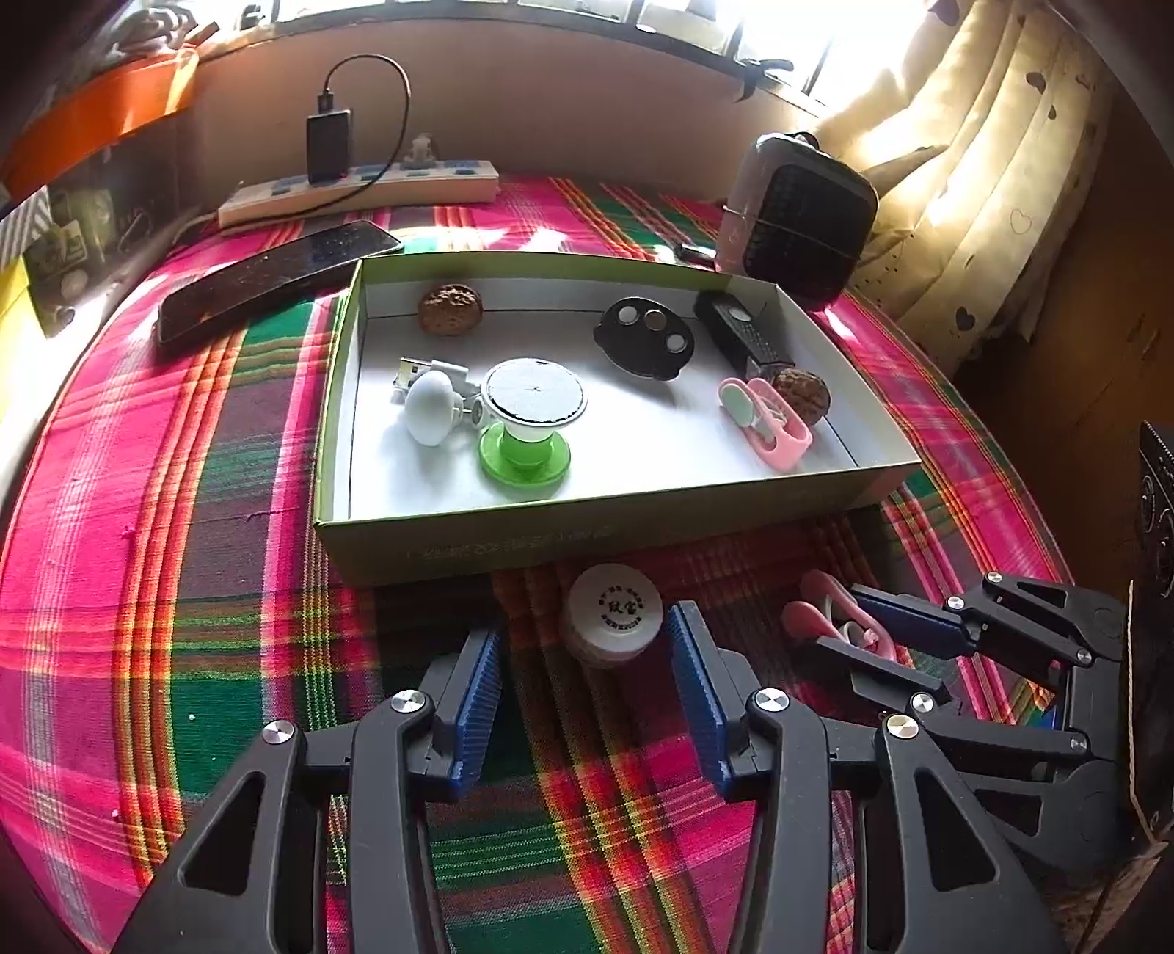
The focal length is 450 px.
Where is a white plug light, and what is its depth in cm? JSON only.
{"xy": [434, 404], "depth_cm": 14.2}
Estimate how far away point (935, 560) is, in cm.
19.1
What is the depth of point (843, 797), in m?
0.113
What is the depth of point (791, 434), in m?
0.196
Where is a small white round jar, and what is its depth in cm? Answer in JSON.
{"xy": [613, 613], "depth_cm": 11.8}
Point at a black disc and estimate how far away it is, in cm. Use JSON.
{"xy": [646, 338], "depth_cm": 20.3}
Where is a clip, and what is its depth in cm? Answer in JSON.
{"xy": [826, 606], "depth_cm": 14.1}
